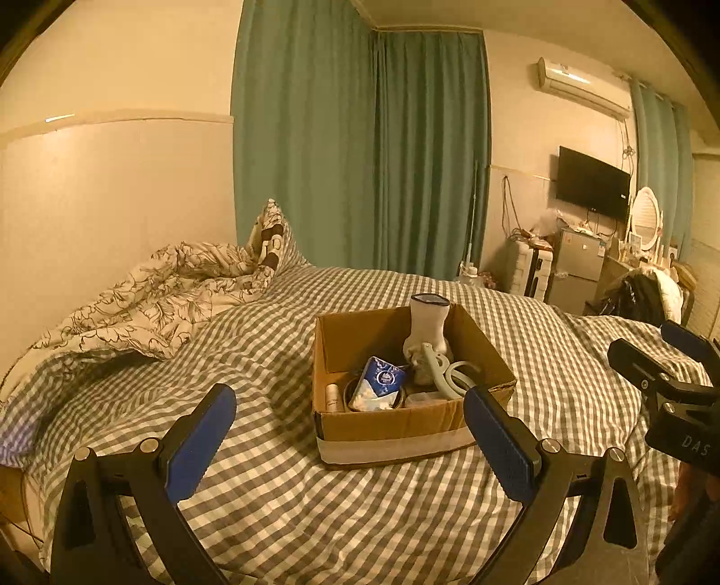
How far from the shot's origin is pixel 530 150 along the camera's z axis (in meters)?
1.552

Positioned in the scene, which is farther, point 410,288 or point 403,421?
point 410,288

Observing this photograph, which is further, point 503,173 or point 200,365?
point 503,173

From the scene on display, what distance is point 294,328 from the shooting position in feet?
1.689

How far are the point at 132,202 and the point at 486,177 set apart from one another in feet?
7.317

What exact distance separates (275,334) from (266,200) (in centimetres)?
77.7

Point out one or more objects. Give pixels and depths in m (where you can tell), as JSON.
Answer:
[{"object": "cardboard box", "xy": [407, 423], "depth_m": 0.245}, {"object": "air conditioner", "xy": [582, 88]}, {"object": "blue tissue pack", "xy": [378, 386], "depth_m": 0.339}, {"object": "bed", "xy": [279, 508], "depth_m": 0.210}, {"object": "oval mirror", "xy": [646, 216]}, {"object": "pillow", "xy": [269, 234], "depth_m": 0.642}]

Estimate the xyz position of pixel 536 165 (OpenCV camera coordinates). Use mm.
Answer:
(1452, -1110, 1578)

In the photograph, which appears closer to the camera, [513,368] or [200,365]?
[200,365]

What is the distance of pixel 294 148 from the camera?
43.01 inches

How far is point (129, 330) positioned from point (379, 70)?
8.169 feet

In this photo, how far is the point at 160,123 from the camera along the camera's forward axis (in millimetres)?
461

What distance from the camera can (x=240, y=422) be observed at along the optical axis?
0.864 ft

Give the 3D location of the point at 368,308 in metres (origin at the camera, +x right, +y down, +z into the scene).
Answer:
(0.040, -0.001, 0.596)

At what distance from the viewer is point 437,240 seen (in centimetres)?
216.9

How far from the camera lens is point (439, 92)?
5.472 ft

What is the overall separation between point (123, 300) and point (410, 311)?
0.546 metres

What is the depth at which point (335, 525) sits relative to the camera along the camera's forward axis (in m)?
0.218
